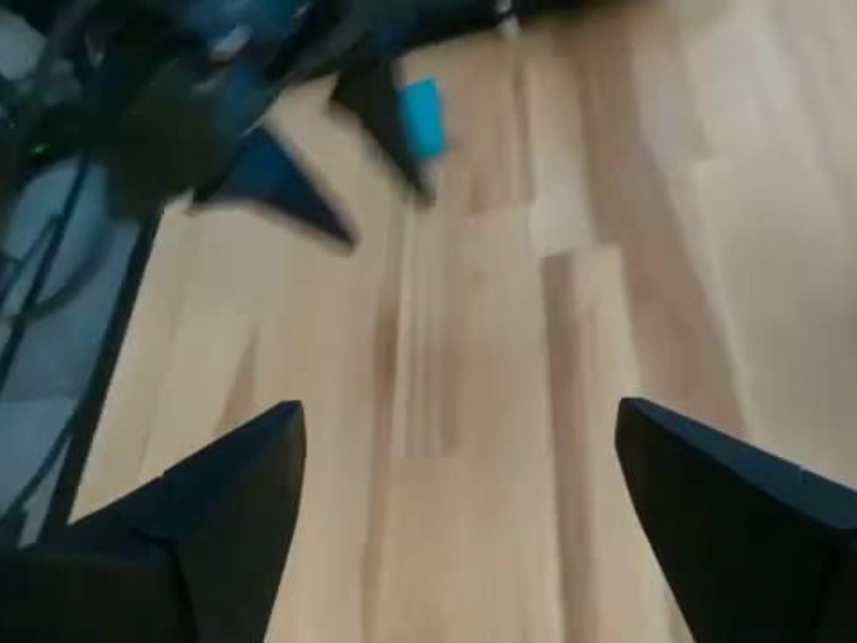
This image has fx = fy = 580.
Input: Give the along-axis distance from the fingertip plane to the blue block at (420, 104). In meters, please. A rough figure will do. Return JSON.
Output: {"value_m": 0.34}
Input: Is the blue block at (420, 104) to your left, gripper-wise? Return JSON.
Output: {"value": true}
